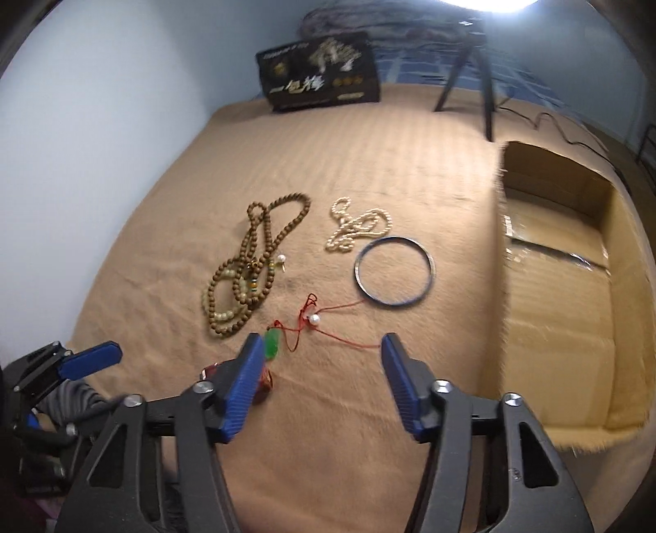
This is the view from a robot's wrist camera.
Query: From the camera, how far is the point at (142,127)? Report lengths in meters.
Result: 0.394
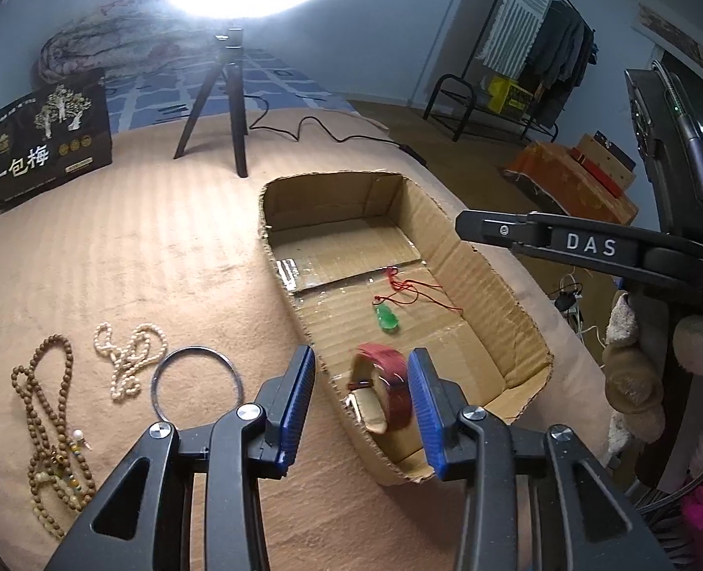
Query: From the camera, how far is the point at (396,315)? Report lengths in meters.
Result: 0.270
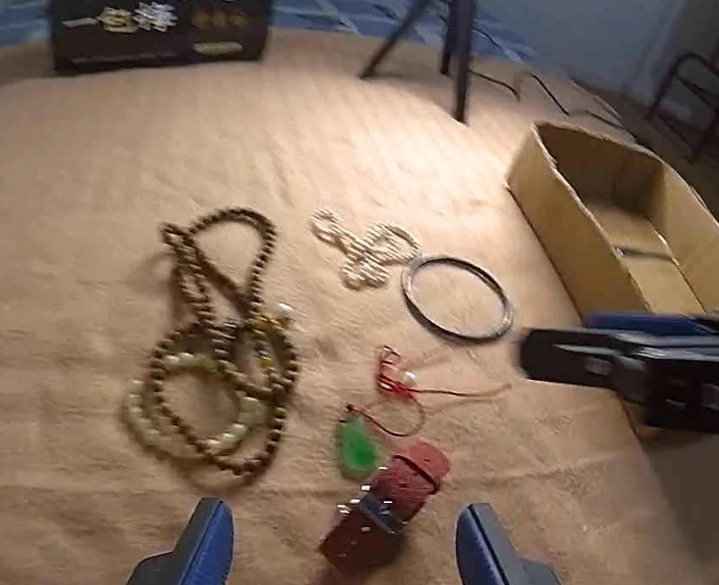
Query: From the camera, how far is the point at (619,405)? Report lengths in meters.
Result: 0.293
